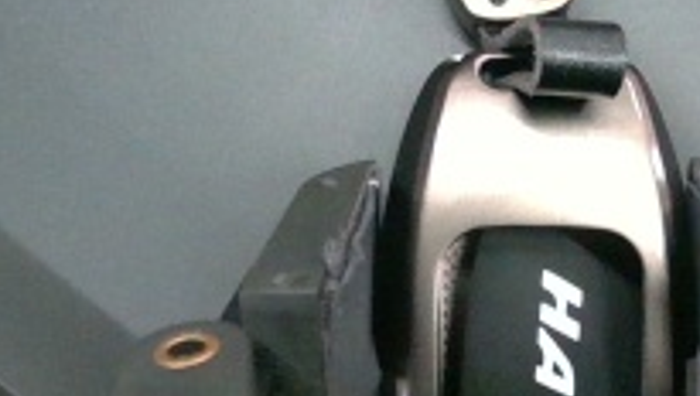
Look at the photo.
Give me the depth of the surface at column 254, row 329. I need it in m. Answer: 0.069 meters.
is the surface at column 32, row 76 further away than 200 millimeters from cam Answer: No.
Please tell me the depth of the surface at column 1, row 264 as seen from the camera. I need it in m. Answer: 0.122 meters.
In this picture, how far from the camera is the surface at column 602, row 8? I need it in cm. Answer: 11.1 centimeters.
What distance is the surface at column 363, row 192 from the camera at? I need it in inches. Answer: 3.4 inches.
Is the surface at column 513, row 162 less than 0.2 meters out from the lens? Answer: Yes.
